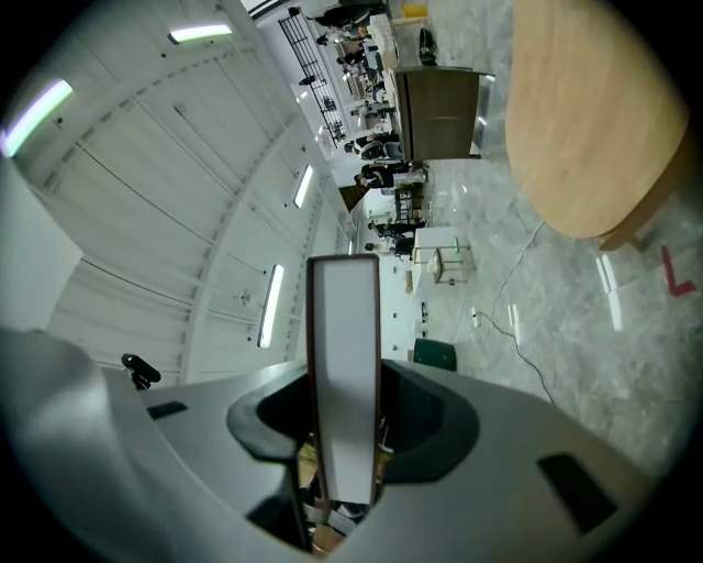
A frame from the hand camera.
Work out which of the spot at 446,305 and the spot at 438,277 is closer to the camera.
The spot at 438,277
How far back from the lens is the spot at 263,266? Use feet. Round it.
7 feet
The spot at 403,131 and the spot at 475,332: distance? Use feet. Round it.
6 feet
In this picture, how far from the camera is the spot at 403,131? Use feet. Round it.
3 feet
